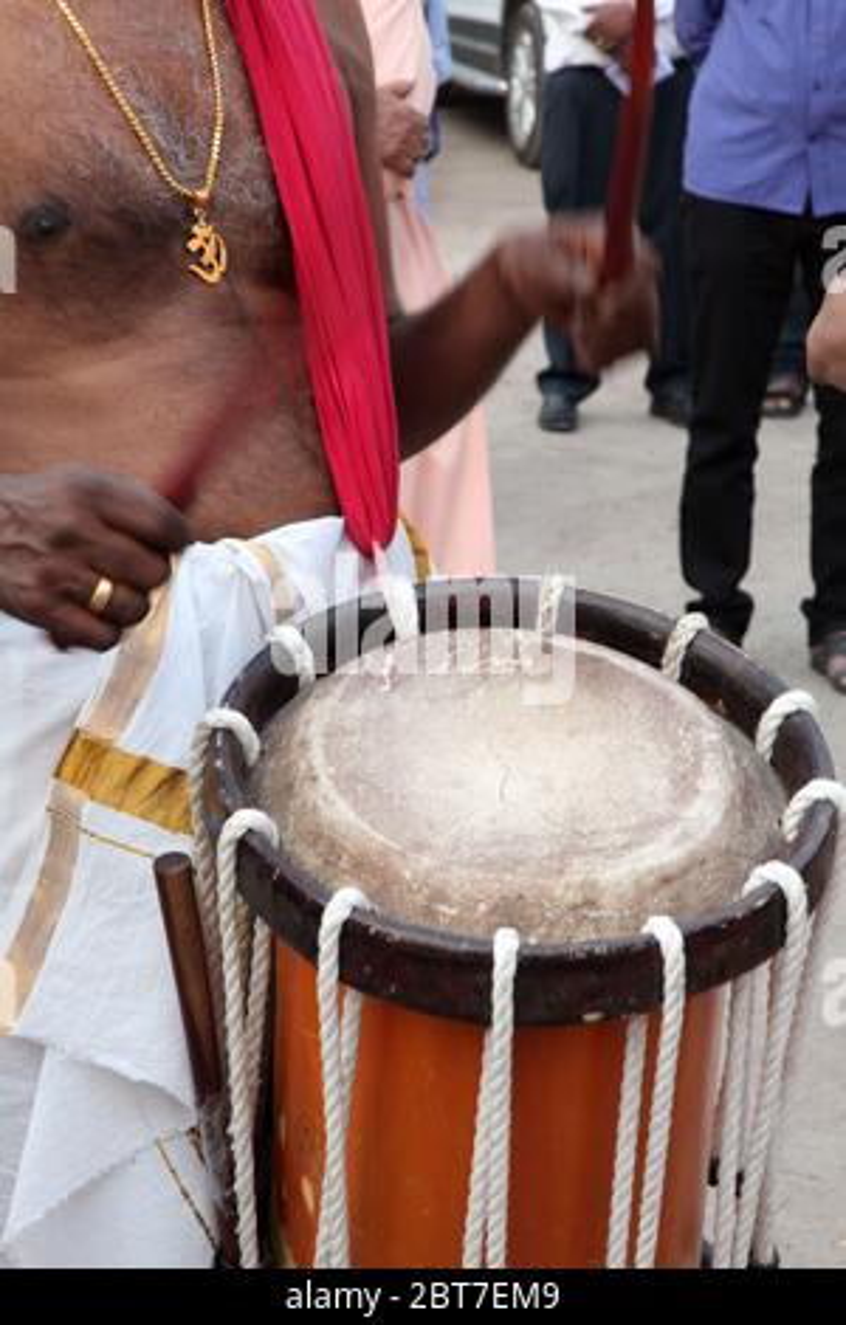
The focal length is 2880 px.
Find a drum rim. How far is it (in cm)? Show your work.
Location: (540, 965)
Opposite edges: (212, 835), (833, 830)
Span in pixels = sqrt((833 - 212)**2 + (835 - 830)**2) = 621 px
Physical span ~ 31.2 cm
Depth = focal length * physical span / span in pixels = 2880 * 31.2 / 621 = 144.7 cm
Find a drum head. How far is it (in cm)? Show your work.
Location: (514, 790)
Opposite edges: (266, 762), (779, 813)
Span in pixels = sqrt((779 - 266)**2 + (813 - 762)**2) = 516 px
Physical span ~ 27.2 cm
Depth = focal length * physical span / span in pixels = 2880 * 27.2 / 516 = 151.8 cm
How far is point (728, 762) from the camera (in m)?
1.55
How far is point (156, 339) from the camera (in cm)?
177.0
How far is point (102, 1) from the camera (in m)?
1.80
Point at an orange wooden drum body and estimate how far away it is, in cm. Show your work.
Location: (458, 988)
Opposite edges: (413, 1264), (621, 604)
Span in pixels = sqrt((621 - 413)**2 + (1264 - 604)**2) = 692 px
Physical span ~ 36.3 cm
Depth = focal length * physical span / span in pixels = 2880 * 36.3 / 692 = 151.1 cm
